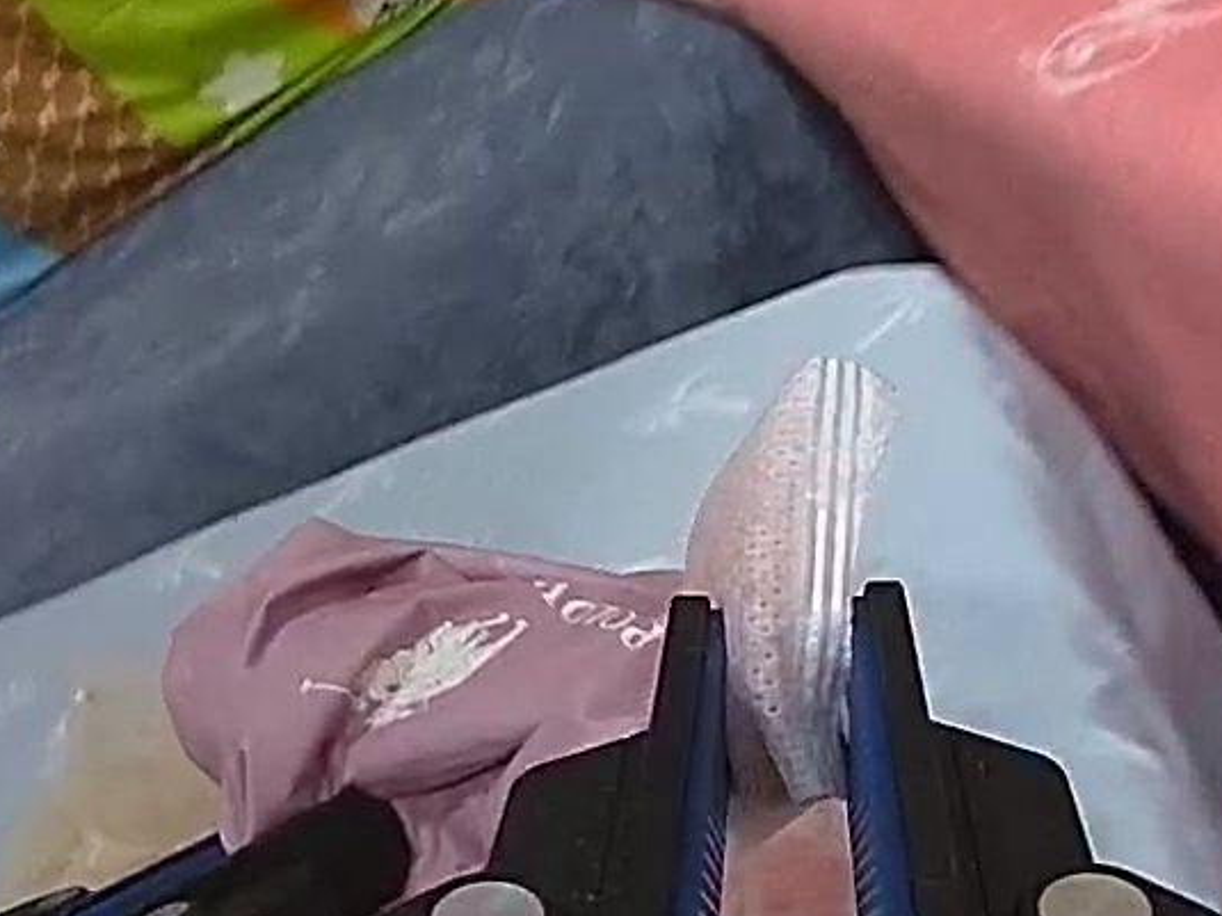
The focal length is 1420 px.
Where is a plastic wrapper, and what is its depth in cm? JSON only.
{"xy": [793, 531], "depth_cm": 12.1}
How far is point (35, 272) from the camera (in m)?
1.01
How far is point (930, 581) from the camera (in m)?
0.43
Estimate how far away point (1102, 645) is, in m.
0.39
